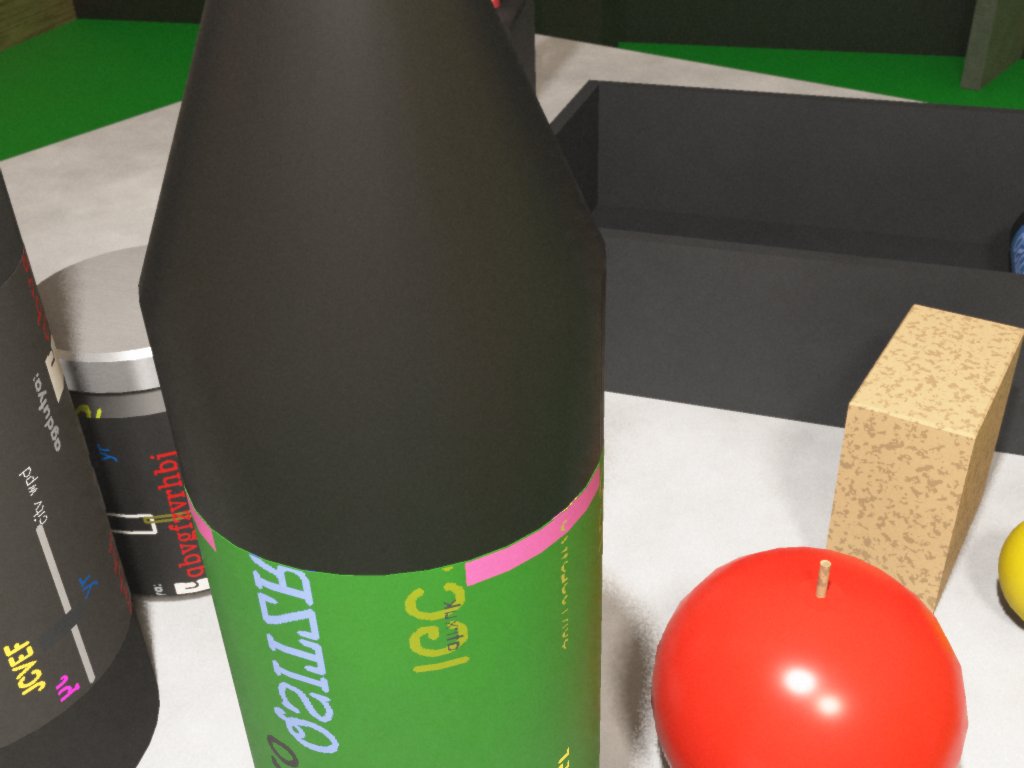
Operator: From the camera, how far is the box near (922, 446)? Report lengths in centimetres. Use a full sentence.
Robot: The estimated depth of the box near (922, 446) from the camera is 32.9 centimeters.
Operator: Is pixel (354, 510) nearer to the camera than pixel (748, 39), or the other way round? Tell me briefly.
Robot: Depth-wise, of pixel (748, 39) and pixel (354, 510), the nearer is pixel (354, 510).
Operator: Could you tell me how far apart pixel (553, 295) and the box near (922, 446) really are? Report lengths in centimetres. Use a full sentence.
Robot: In the real scene, pixel (553, 295) and the box near (922, 446) are separated by 21.1 centimeters, point to point.
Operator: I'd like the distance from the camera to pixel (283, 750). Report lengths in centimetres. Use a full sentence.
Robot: Seen from the camera, pixel (283, 750) lies at a depth of 19.9 centimeters.
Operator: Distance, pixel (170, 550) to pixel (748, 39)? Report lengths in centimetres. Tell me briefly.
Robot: Going straight from pixel (170, 550) to pixel (748, 39) covers 300.9 centimeters.
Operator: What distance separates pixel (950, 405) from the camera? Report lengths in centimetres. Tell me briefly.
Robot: Measured from the camera, pixel (950, 405) is 33.2 centimeters away.
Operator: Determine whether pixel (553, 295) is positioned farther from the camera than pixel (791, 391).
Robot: nope
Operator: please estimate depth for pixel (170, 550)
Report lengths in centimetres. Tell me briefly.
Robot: The depth of pixel (170, 550) is 36.2 centimeters.
